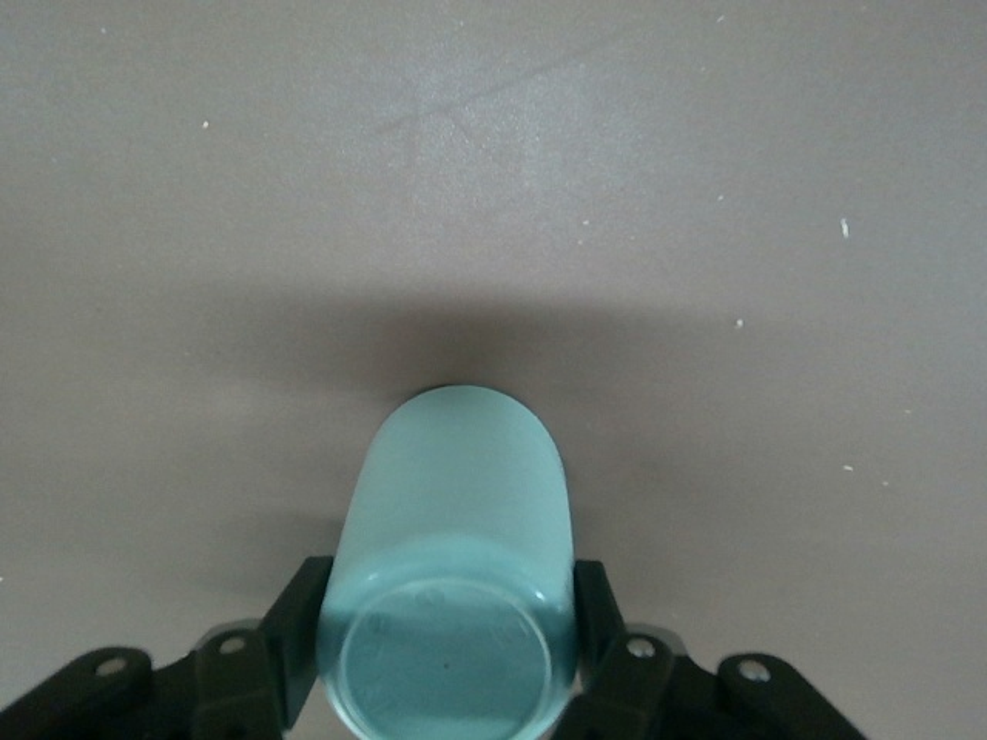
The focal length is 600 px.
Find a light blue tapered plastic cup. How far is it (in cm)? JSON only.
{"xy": [448, 623], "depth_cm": 12.0}
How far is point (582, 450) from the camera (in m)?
0.199
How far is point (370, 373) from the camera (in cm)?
19.3
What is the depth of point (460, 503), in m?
0.135
